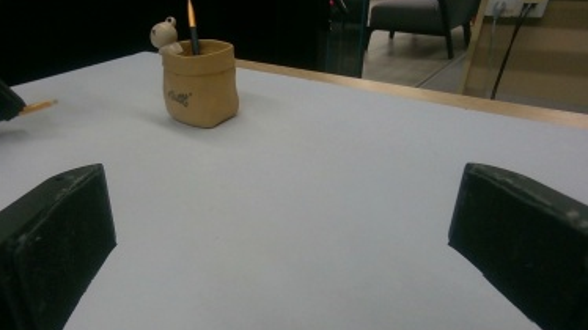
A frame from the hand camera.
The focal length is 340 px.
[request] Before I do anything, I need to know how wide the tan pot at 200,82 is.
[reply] 7.8cm
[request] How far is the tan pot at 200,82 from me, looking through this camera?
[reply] 34.3cm
